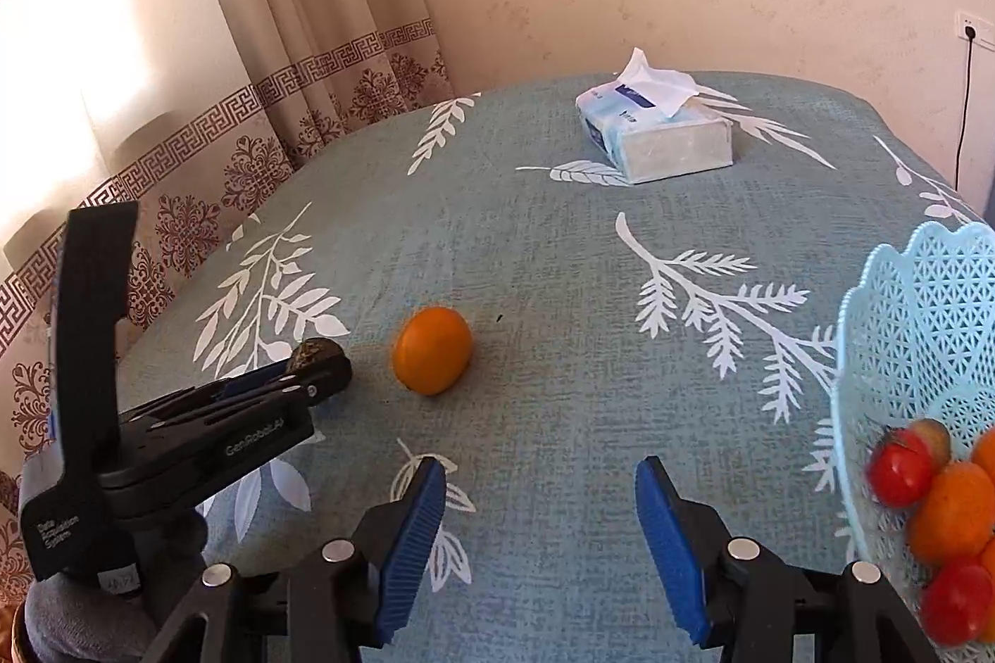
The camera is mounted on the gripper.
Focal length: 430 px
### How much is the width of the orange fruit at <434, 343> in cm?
Close to 3.5 centimetres.

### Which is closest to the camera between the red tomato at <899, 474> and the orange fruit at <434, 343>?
That would be the red tomato.

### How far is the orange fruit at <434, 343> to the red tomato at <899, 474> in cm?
Looks like 19.8 centimetres.

